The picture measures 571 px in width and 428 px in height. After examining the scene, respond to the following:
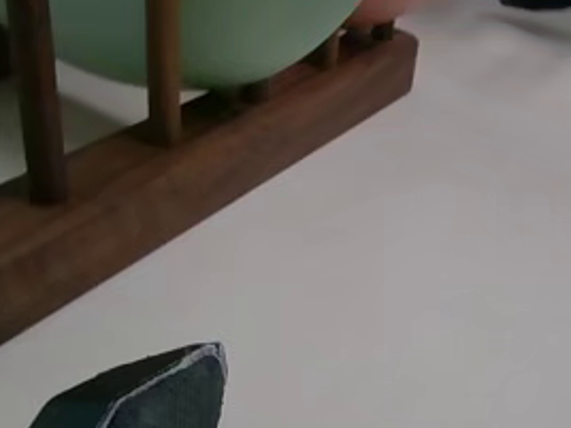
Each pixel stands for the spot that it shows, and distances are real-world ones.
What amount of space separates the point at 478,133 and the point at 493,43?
0.309 feet

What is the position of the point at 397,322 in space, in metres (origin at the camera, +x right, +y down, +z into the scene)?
(0.027, 0.027, 0.207)

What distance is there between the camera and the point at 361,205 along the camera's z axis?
0.25m

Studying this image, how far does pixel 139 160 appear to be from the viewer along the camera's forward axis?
0.23 m

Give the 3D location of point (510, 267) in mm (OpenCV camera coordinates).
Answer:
(63, 15, 230)

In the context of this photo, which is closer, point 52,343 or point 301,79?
point 52,343

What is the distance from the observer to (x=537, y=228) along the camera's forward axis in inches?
9.82

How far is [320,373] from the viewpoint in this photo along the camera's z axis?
18.9 centimetres

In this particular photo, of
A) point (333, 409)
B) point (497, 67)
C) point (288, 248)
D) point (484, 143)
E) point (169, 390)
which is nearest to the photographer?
point (169, 390)

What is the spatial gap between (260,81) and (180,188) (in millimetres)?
47

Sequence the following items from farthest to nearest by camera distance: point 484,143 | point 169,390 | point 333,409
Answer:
point 484,143 > point 333,409 > point 169,390

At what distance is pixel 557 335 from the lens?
0.20 m

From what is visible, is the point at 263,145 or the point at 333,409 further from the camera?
the point at 263,145

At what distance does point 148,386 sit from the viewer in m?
0.08

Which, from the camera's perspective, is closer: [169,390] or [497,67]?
[169,390]

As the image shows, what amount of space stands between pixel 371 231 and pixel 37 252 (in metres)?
0.09

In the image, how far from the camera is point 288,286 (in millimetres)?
217

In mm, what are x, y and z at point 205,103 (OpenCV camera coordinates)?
(-22, -32, 254)

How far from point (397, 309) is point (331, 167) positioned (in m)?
0.07

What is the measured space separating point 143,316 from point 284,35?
0.08 meters

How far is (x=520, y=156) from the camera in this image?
28.9 centimetres

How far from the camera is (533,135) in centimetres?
30.5

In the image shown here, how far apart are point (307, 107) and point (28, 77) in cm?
9.9
